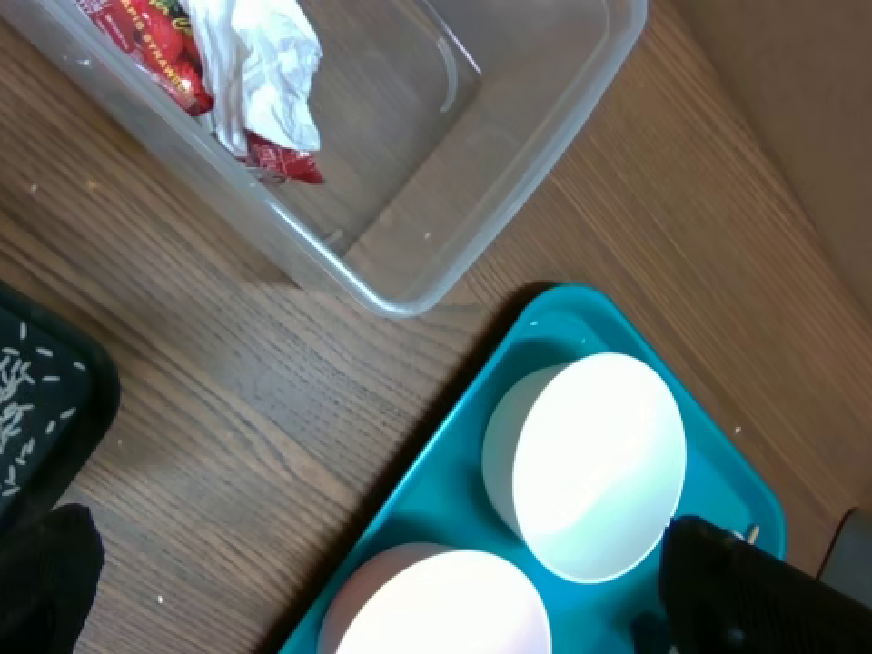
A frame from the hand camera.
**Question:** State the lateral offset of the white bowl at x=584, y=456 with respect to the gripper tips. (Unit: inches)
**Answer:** 4.6 inches to the right.

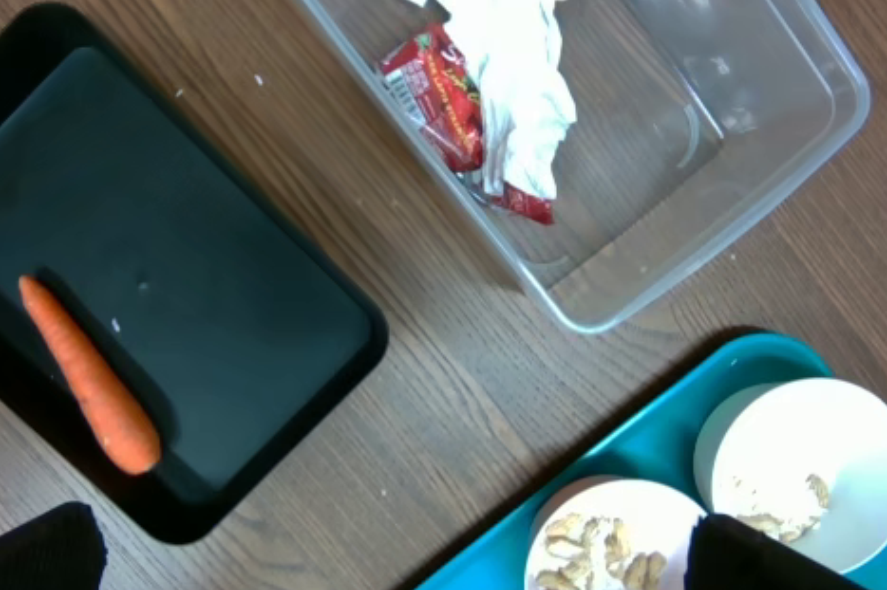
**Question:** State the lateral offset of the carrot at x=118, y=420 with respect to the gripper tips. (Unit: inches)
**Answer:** 6.5 inches to the left.

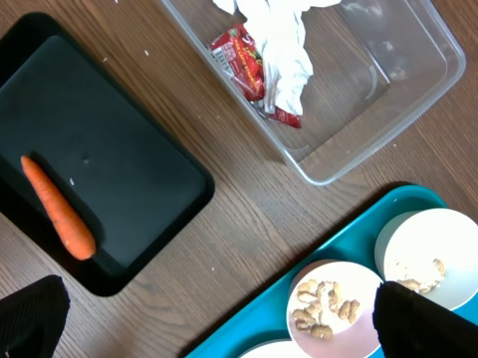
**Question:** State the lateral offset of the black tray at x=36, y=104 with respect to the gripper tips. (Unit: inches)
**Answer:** 8.4 inches to the left.

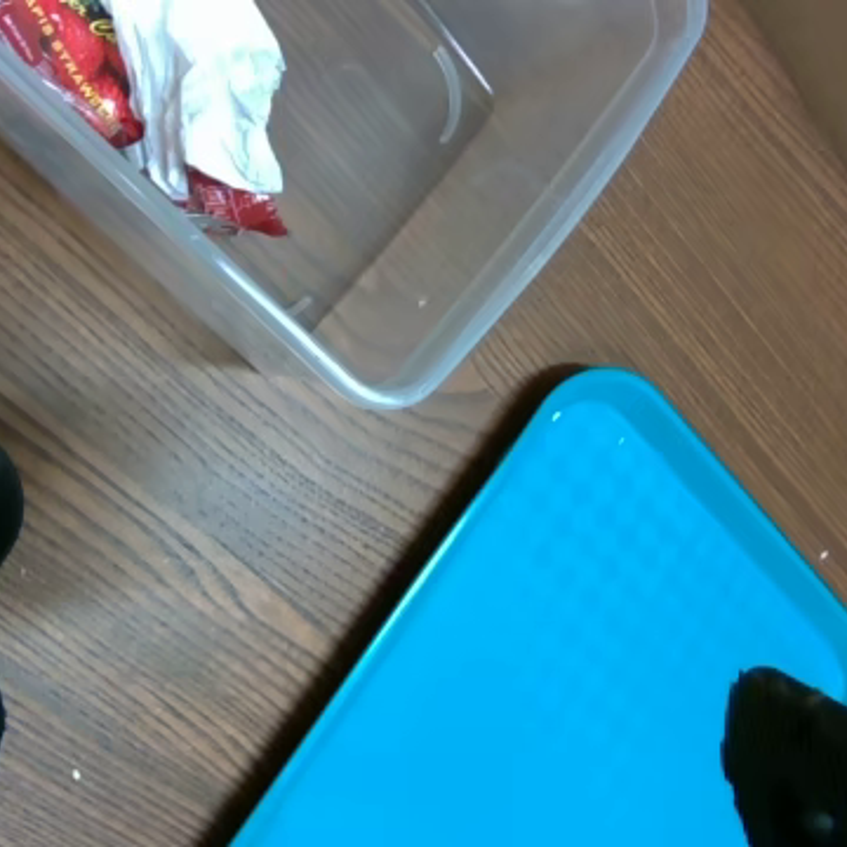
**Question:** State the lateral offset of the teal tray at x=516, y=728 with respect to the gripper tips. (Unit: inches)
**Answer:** 2.7 inches to the right.

